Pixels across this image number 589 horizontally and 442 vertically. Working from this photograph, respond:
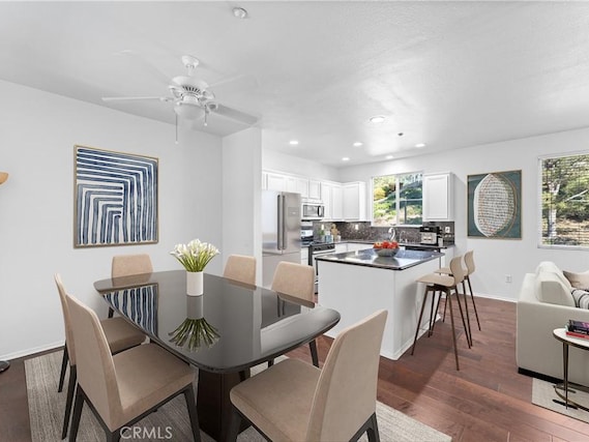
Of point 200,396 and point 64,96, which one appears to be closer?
point 200,396

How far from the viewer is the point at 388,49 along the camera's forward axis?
7.09 feet

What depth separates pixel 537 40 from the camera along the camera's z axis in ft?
6.83

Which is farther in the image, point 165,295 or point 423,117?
point 423,117

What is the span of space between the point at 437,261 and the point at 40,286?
464 cm

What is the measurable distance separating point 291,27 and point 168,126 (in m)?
2.49

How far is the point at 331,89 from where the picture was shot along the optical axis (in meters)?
2.84

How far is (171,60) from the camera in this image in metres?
2.28

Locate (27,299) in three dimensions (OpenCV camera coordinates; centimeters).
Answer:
(-261, 77, 274)

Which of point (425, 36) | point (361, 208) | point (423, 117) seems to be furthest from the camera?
point (361, 208)

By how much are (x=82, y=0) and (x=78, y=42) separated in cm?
51

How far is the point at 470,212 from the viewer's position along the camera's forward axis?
5.10 meters

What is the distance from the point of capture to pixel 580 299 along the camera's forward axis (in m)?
2.42

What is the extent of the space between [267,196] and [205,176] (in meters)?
0.96

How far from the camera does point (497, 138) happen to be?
15.0 feet

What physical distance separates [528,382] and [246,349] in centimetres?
254

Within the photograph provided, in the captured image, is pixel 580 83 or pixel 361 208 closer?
pixel 580 83

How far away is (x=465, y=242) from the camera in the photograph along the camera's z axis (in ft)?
16.9

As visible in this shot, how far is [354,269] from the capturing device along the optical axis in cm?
310

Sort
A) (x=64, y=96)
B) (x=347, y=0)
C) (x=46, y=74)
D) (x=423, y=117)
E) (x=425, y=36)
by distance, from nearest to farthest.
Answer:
(x=347, y=0)
(x=425, y=36)
(x=46, y=74)
(x=64, y=96)
(x=423, y=117)

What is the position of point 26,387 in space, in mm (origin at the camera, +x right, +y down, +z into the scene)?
(-2119, 1316, 2212)

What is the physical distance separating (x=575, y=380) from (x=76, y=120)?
5.15 m

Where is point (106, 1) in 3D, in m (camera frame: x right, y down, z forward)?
(-1.12, -1.30, 1.68)
